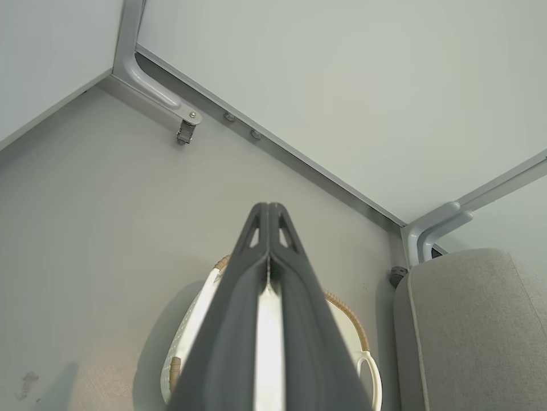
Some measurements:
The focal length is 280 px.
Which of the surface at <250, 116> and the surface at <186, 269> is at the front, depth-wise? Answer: The surface at <186, 269>.
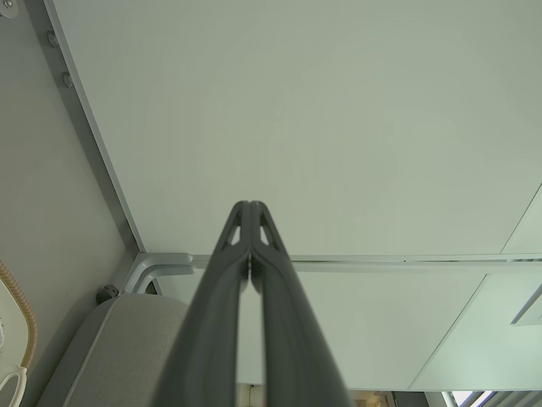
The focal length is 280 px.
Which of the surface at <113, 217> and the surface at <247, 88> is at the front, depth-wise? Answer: The surface at <247, 88>.
